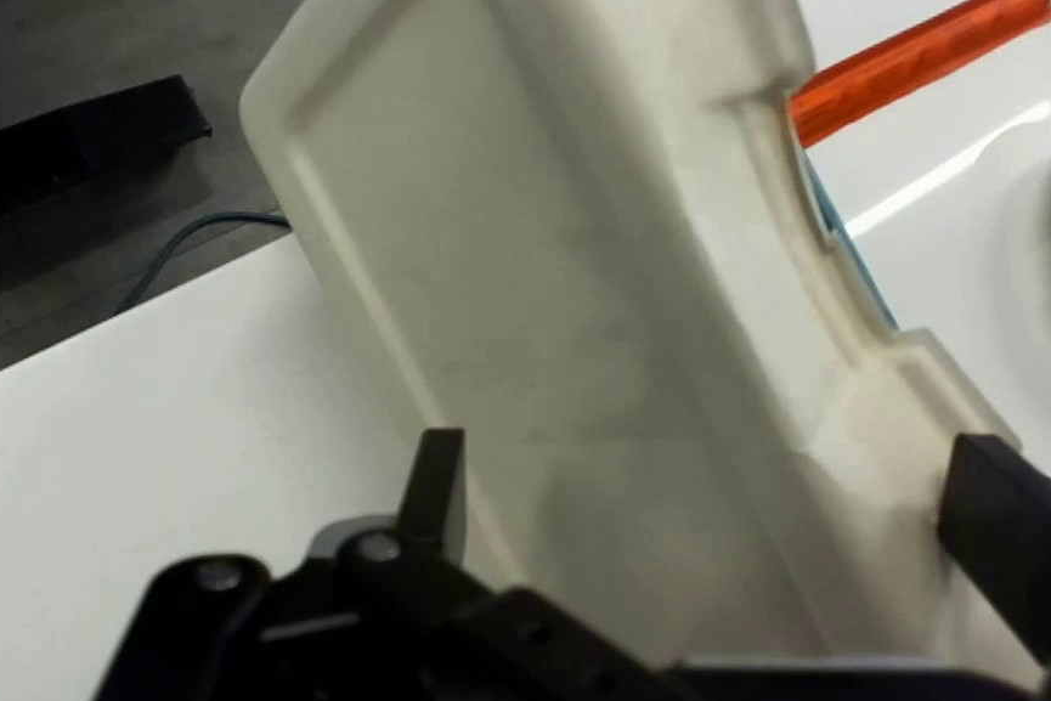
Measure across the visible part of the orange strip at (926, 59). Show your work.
Actual size ~ 2.8 cm
Edge pixels: (910, 28), (938, 81)
Apparent size = sqrt((938 - 910)**2 + (81 - 28)**2) = 60 px
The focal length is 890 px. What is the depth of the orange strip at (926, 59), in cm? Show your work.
Depth = focal length * actual size / apparent size = 890 * 2.8 / 60 = 41.5 cm
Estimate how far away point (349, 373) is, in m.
0.302
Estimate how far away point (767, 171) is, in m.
0.159
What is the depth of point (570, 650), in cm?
8.9
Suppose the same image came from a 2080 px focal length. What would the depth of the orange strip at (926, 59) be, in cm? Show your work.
Depth = focal length * actual size / apparent size = 2080 * 2.8 / 60 = 97.1 cm
